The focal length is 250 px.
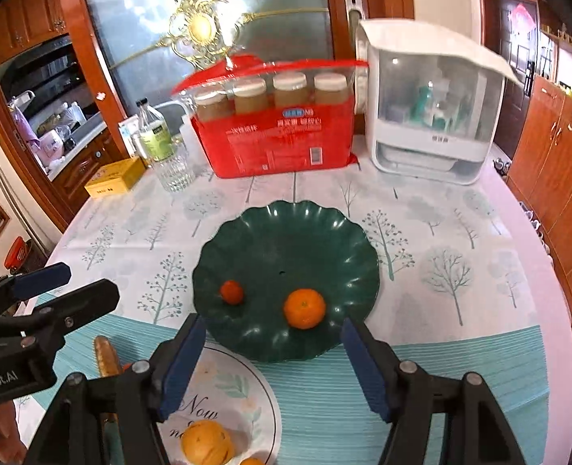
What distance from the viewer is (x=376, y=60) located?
0.300 metres

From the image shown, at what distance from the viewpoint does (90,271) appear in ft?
1.223

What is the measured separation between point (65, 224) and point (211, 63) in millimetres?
1203

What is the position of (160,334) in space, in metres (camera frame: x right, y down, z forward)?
(-0.170, 0.136, 0.282)

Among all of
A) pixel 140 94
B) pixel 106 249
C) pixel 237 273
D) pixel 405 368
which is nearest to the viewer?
pixel 405 368

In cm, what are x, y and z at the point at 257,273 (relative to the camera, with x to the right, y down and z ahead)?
(-3.8, 5.5, 32.6)

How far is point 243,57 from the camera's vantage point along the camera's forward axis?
1.100 feet

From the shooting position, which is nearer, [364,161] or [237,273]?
[237,273]

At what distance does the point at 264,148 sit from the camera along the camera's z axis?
1.420ft

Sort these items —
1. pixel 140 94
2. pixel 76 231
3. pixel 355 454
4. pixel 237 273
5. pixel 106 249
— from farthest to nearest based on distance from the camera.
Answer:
1. pixel 140 94
2. pixel 76 231
3. pixel 106 249
4. pixel 237 273
5. pixel 355 454

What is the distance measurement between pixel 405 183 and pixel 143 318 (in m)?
0.506

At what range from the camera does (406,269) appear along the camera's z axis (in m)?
0.309

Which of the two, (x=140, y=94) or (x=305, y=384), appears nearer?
(x=305, y=384)

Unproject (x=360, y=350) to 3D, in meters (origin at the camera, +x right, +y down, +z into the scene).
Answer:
(0.032, 0.049, 0.091)

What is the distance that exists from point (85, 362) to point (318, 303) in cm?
37.0

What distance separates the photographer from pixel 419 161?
41.9cm

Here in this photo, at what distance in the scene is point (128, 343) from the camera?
274 mm

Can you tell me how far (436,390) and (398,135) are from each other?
0.405 meters

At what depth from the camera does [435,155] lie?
0.390 m

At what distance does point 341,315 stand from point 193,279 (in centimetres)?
19.4

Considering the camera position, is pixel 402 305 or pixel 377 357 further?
pixel 402 305

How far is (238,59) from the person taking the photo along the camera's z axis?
337 mm

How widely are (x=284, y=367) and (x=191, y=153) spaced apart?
486mm
